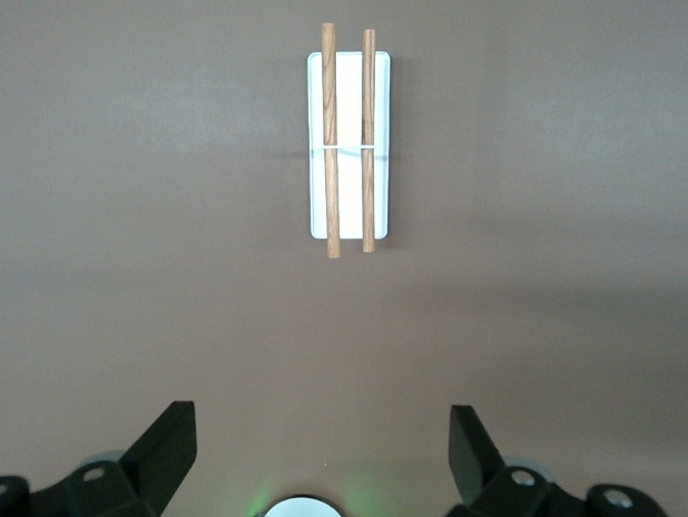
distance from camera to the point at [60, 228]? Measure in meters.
About 0.627 m from the camera.
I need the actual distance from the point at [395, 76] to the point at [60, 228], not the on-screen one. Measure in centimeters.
Around 51.9 cm, point to point.
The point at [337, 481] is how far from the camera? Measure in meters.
Maybe 0.699 m.
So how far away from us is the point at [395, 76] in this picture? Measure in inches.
Around 22.1 in.
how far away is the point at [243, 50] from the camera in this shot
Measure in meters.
Close to 0.563 m.
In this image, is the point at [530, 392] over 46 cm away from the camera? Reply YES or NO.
YES
